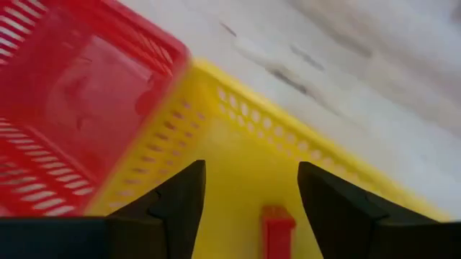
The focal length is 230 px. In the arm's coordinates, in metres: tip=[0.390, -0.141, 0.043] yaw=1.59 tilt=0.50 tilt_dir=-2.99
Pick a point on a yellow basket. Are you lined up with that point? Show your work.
Yellow basket: pixel (215, 150)
Going straight down, the gripper lands at: (252, 167)
Error right in the image ≈ -0.025 m
Error up in the image ≈ 0.011 m
Image right, in the arm's axes = (cos(yaw), sin(yaw)) = (cos(1.59), sin(1.59)) = (-0.019, 1.000)
Image up, in the arm's axes = (-sin(yaw), cos(yaw)) = (-1.000, -0.019)
Move = error right × image right + error up × image up = -0.025 × (-0.019, 1.000) + 0.011 × (-1.000, -0.019) = (-0.011, -0.025) m
New position = tip + move = (0.390, -0.141) + (-0.011, -0.025) = (0.379, -0.166) m
Distance to move = √((-0.011)² + (-0.025)²) = 0.027 m
Lined up (within 0.02 m)? 0.027 ≥ 0.02, so no
